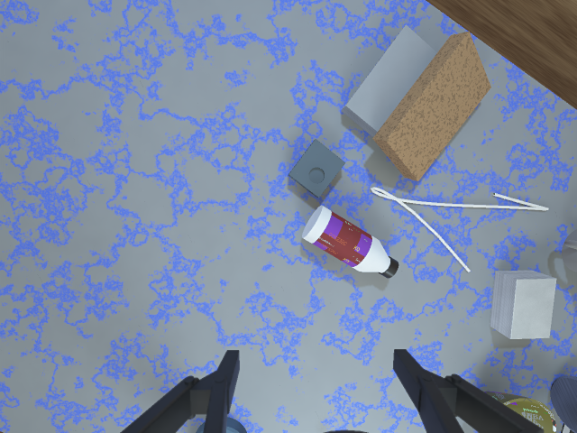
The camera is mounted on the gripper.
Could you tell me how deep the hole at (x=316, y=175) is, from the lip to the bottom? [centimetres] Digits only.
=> 0.4
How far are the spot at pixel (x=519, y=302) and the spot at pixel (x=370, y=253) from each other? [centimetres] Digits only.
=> 25.1
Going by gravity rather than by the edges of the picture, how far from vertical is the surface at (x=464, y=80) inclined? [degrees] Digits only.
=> 64
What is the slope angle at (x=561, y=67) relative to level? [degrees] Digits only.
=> 90
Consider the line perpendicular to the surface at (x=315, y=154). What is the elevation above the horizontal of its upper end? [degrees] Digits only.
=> 90
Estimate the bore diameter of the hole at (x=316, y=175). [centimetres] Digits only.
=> 2.3
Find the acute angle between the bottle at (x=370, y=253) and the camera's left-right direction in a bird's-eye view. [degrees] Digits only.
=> 31
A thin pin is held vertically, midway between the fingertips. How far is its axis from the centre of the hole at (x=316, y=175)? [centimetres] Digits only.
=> 12.4
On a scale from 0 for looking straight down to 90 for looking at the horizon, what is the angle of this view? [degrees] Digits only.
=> 7
